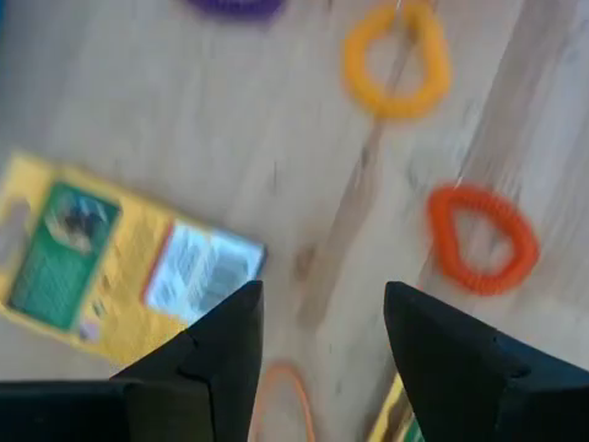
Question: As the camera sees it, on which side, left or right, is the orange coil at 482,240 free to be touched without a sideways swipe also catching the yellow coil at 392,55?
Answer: right

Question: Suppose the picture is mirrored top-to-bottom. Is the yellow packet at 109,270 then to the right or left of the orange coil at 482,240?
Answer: left

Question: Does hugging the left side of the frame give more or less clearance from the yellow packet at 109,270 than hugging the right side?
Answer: less

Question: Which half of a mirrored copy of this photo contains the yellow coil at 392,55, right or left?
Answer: left

